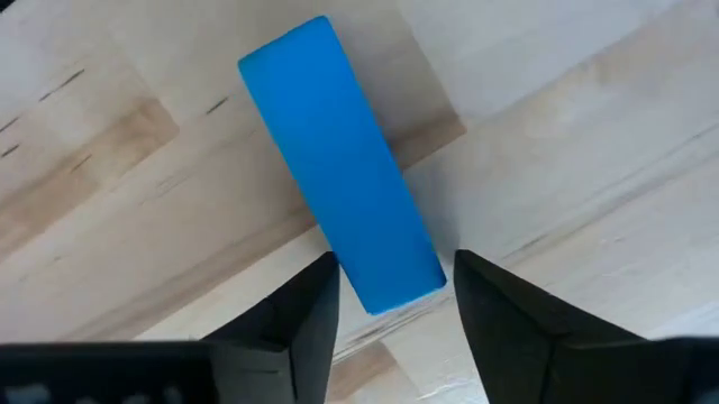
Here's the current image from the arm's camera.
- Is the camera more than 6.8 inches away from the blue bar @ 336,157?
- no
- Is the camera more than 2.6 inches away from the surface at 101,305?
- yes
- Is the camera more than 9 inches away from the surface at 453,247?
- no
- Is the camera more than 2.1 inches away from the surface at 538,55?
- yes
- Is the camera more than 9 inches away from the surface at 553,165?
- no
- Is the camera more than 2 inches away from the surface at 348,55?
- yes
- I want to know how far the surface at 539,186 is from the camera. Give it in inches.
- approx. 4.1 inches
